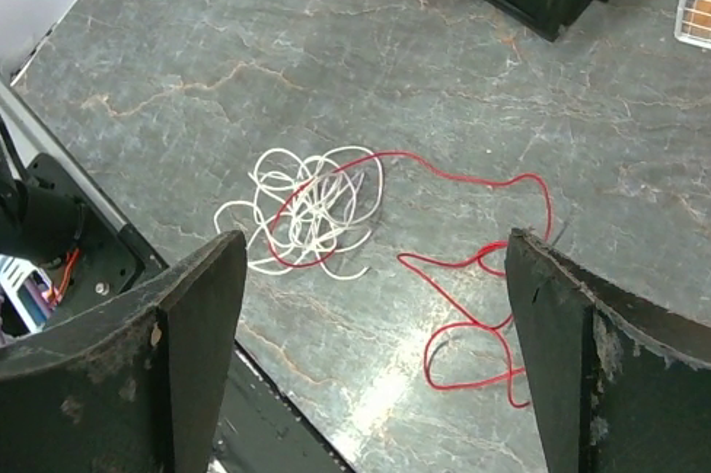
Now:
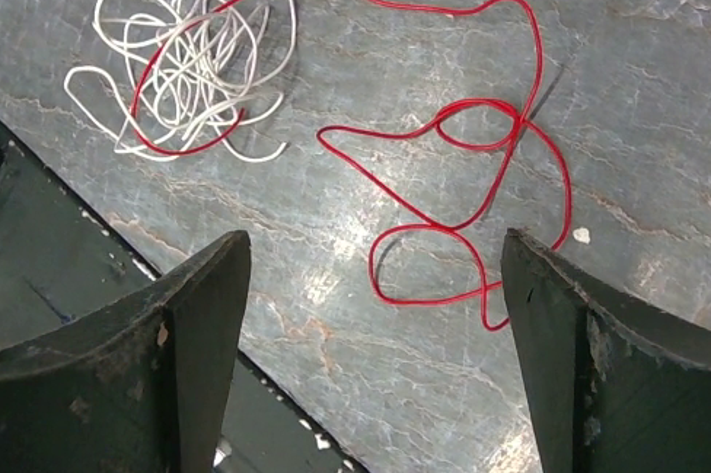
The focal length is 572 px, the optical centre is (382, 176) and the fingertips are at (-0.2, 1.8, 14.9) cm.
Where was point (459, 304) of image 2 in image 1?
[490, 391]
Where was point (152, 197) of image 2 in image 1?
[258, 302]
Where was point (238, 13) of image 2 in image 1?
[346, 175]
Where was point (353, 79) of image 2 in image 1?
[420, 225]
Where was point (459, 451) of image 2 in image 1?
out of view
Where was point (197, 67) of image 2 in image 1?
[310, 210]
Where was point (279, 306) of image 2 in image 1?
[350, 390]
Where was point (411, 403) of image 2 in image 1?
out of view
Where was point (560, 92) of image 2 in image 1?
[564, 240]
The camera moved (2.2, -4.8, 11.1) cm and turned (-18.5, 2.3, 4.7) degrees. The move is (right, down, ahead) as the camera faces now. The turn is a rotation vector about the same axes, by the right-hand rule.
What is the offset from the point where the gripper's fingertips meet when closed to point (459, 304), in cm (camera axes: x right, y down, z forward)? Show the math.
In image 1: (490, 391)
Lens distortion: small
With the camera's turn undone = (490, 391) rotated by (18.5, -2.3, -4.7) degrees = (469, 189)
Parallax in y = 189 - 304 = -115 px
Pixels from centre = 189 - 176 = 13 px
Depth = (focal length · move down - pixels from centre · move ahead) / parallax = (572 · (-4.8) - 13 · 11.1) / (-115) = (-2745.6 - 144.3) / (-115) = -2889.9 / (-115) = 25.1 cm
Right of the camera = (x - centre x) · depth / focal length = (459 - 382) · 25.1 / 572 = 3.4 cm
Down from the camera = (y - centre y) · depth / focal length = (304 - 176) · 25.1 / 572 = 5.6 cm
Offset = (right, down, depth) - fingertips = (3.4, 5.6, 25.1) - (-0.2, 1.8, 14.9) = (3.6, 3.8, 10.2) cm
Between the fingers? no
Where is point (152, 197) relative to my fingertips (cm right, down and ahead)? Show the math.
In image 1: (258, 302)
Lens distortion: small
With the camera's turn undone = (258, 302) rotated by (18.5, -2.3, -4.7) degrees = (240, 126)
Parallax in x = 240 - 152 = 88 px
Pixels from centre = 240 - 382 = -142 px
Depth = (focal length · move right - pixels from centre · move ahead) / parallax = (572 · 2.2 - (-142) · 11.1) / 88 = (1258.4 - (-1576.2)) / 88 = 2834.6 / 88 = 32.2 cm
Right of the camera = (x - centre x) · depth / focal length = (152 - 382) · 32.2 / 572 = -12.9 cm
Down from the camera = (y - centre y) · depth / focal length = (197 - 176) · 32.2 / 572 = 1.2 cm
Offset = (right, down, depth) - fingertips = (-12.9, 1.2, 32.2) - (-0.2, 1.8, 14.9) = (-12.7, -0.6, 17.3) cm
Between the fingers? no
